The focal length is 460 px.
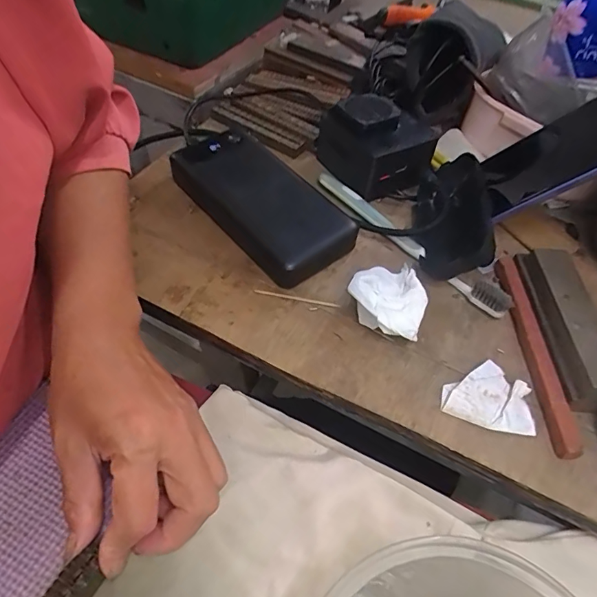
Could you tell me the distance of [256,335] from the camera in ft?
0.973

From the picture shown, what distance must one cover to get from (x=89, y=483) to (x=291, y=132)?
1.081 feet

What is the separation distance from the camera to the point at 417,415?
0.273 metres

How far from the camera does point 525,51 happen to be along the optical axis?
0.387m

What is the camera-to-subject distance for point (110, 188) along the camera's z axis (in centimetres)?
30.2

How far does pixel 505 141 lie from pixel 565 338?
0.191 metres

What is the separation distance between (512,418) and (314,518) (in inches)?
5.09

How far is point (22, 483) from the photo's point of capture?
25.7 cm

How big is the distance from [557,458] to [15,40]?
35.4 cm

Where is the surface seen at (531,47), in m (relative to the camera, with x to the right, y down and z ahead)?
(0.194, -0.209, 0.382)

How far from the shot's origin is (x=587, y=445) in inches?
10.49

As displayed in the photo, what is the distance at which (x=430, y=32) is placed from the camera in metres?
0.393

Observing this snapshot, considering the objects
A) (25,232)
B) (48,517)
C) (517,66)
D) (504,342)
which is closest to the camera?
(25,232)

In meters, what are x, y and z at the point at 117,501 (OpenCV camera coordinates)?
(-0.082, 0.092, 0.208)

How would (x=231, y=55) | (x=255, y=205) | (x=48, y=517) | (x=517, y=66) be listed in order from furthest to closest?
(x=231, y=55), (x=517, y=66), (x=255, y=205), (x=48, y=517)

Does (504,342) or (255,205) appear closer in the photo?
(504,342)

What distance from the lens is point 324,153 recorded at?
0.402 meters

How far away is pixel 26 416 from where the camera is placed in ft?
0.921

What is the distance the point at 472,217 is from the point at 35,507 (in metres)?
0.333

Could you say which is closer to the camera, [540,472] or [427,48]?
[540,472]

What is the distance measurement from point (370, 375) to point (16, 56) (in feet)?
0.824

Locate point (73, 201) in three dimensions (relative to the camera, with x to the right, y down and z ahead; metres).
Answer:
(-0.137, -0.059, 0.279)
